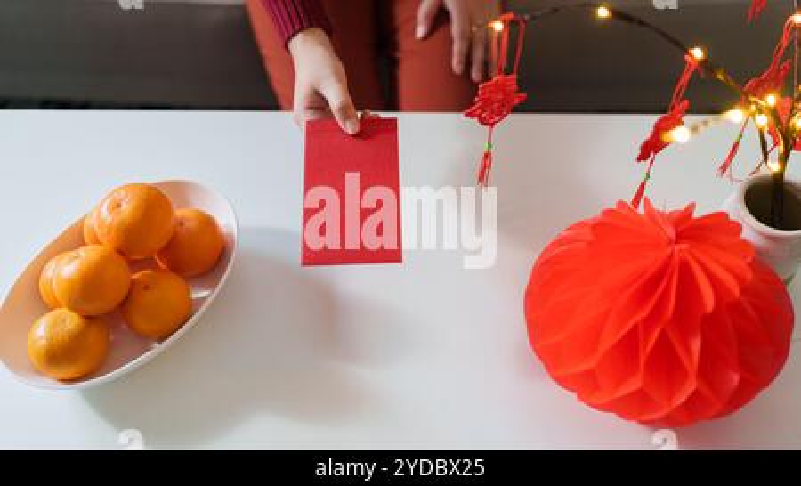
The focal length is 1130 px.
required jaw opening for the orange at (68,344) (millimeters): 65
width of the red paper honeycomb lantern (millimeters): 207
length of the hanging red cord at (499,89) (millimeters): 143
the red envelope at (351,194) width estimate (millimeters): 90
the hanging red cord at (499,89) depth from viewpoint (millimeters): 921
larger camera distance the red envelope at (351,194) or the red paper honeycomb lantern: red envelope
